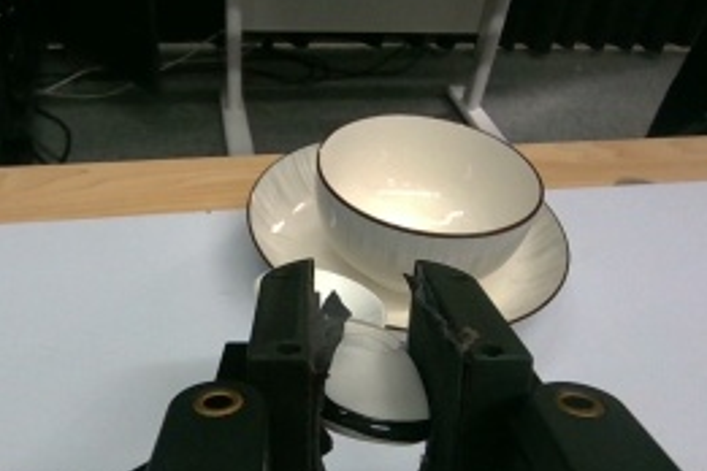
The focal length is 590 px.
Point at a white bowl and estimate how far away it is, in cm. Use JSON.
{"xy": [429, 190], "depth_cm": 34.5}
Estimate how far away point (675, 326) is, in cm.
33.3
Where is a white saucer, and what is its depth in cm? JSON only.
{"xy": [521, 285], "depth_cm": 31.6}
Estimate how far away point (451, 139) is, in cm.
33.6
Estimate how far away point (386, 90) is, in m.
1.969
